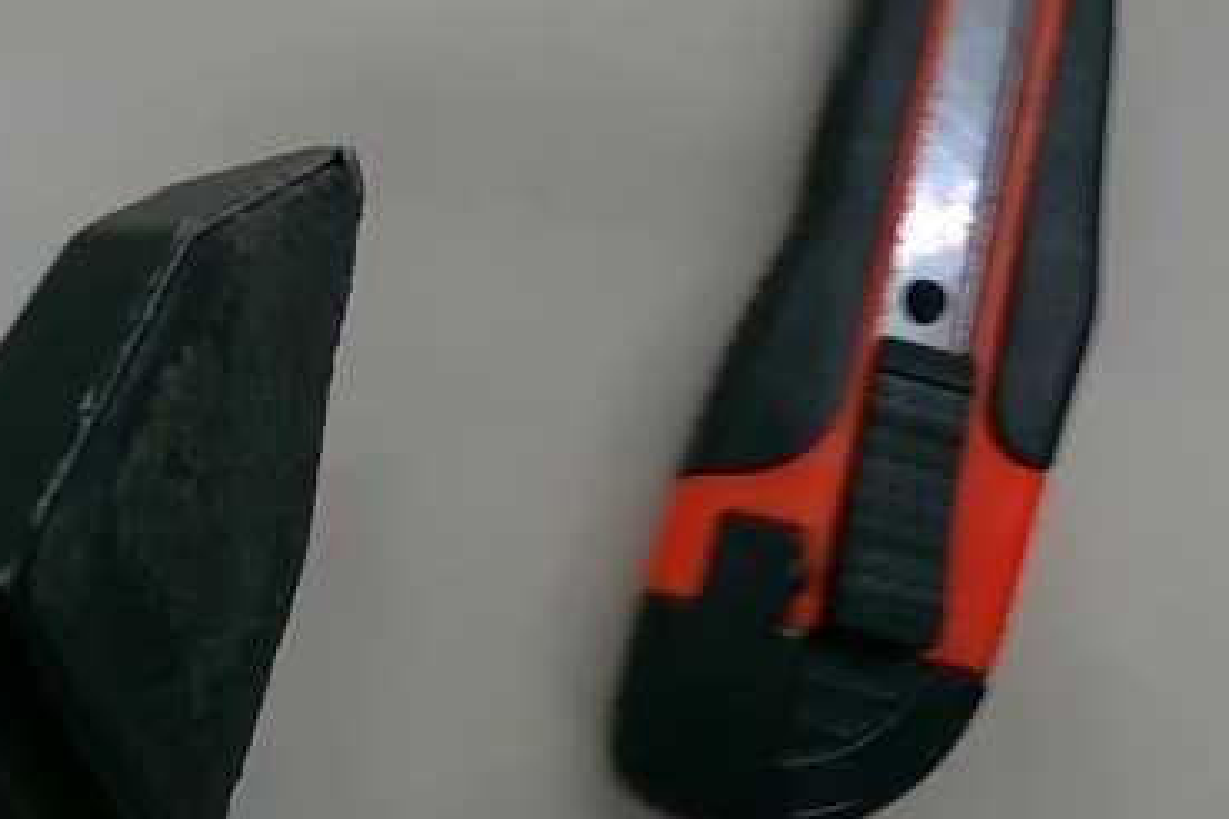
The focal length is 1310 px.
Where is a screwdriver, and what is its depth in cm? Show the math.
Position in the image: (847, 517)
Edges: (800, 193), (1094, 280)
Size in pixels = sqrt((1094 - 800)^2 + (280 - 193)^2) = 307 px
Physical size: about 3.4 cm
Depth = focal length * physical size / size in pixels = 1310 * 3.4 / 307 = 14.5 cm
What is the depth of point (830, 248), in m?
0.143
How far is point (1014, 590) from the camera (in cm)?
13.3
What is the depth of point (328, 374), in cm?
9.1
